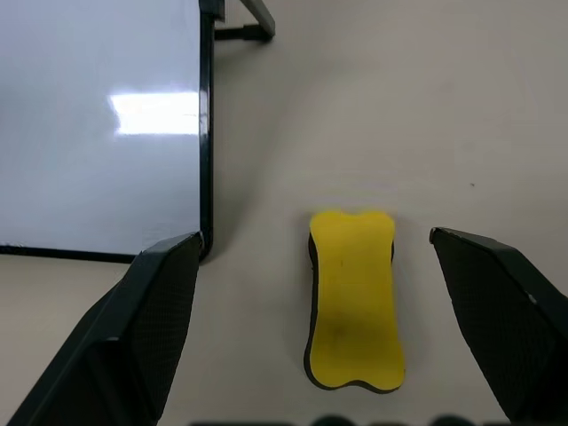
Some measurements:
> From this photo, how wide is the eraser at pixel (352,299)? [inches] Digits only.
1.3
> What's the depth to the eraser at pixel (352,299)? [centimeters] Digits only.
13.4
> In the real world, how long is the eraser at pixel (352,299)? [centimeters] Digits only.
6.5
